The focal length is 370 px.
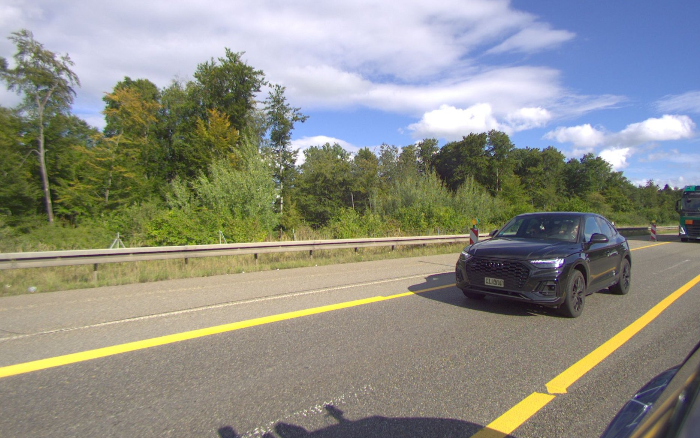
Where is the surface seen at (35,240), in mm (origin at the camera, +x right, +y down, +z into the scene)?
(-14796, 975, 17264)

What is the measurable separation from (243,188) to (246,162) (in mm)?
4127

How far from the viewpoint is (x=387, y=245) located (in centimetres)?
1568

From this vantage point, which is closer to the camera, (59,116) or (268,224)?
(268,224)

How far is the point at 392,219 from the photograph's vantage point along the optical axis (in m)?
38.5

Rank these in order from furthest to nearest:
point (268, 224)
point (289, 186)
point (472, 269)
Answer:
1. point (289, 186)
2. point (268, 224)
3. point (472, 269)

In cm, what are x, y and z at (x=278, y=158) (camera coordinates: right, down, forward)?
(-1246, -1006, 6423)

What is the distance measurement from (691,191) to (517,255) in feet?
93.7

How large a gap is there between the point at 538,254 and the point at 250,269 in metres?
7.15

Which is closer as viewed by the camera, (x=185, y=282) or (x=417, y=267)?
(x=185, y=282)

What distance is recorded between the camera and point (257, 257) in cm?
1095

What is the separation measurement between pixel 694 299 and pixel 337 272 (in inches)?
288

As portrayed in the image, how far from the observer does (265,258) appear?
12.3 meters

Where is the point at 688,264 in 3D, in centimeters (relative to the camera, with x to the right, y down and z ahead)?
(1121, 145, 1253)

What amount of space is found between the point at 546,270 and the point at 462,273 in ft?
4.76

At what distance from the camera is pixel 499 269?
20.1 ft

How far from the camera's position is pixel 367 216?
95.9ft

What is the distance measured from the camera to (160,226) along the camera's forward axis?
17.1 m

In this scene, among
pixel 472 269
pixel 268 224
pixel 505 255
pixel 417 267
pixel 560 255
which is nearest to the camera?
pixel 560 255

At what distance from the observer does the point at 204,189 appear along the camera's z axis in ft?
92.3

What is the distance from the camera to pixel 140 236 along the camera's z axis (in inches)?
752

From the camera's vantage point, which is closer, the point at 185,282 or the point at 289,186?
the point at 185,282

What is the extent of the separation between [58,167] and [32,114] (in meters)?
5.88
